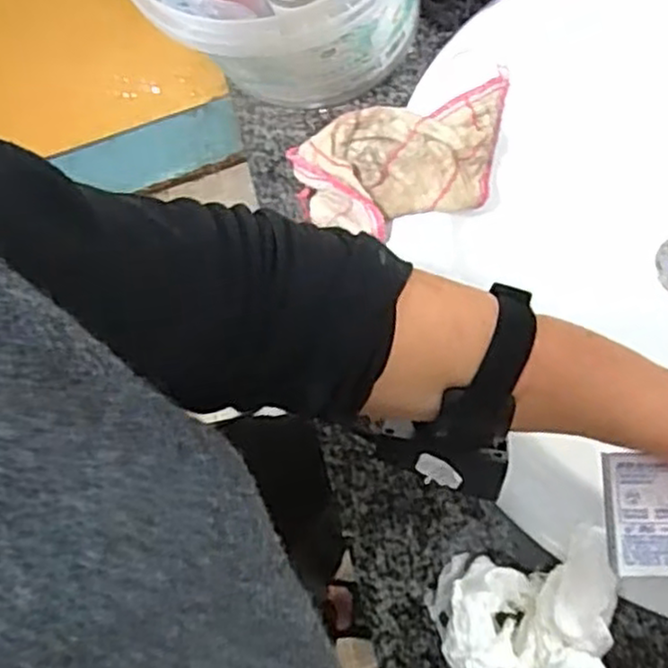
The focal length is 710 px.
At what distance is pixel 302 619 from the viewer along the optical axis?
329mm

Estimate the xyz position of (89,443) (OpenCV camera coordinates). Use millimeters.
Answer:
(-68, 29, 230)

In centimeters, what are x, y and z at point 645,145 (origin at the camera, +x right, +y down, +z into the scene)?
(27.9, -16.6, 58.7)

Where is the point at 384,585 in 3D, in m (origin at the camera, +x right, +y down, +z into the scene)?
(0.038, 0.156, 0.501)

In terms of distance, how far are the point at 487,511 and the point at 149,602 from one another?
30.5 cm

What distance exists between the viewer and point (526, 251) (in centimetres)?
58.1

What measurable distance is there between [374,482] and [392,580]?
0.196 ft

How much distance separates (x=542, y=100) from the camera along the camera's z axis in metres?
0.57

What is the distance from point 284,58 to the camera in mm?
463

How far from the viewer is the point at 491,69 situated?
53.9cm

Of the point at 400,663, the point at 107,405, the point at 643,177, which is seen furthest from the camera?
the point at 643,177

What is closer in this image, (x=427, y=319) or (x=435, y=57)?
(x=427, y=319)

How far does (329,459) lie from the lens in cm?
52.0

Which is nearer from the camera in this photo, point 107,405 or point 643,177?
point 107,405

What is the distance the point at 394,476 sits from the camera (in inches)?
20.04

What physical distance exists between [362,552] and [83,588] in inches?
12.51

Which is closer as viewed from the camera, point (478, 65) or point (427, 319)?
point (427, 319)

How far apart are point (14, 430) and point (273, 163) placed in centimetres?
39.7

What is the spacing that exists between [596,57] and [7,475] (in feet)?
1.79

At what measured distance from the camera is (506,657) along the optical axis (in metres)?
0.44

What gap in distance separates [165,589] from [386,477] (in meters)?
0.28

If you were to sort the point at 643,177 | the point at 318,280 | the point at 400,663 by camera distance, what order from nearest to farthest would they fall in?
the point at 318,280
the point at 400,663
the point at 643,177

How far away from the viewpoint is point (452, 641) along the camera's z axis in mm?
453
